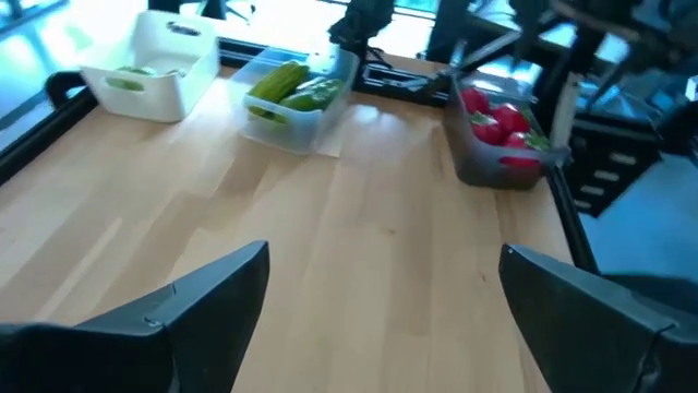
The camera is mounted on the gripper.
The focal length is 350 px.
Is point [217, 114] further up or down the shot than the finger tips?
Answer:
up
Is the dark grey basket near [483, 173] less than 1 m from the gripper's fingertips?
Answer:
yes
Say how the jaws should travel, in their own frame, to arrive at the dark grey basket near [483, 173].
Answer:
right 0.176 m, then down 0.079 m, then forward 0.389 m
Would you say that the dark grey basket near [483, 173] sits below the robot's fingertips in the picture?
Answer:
no
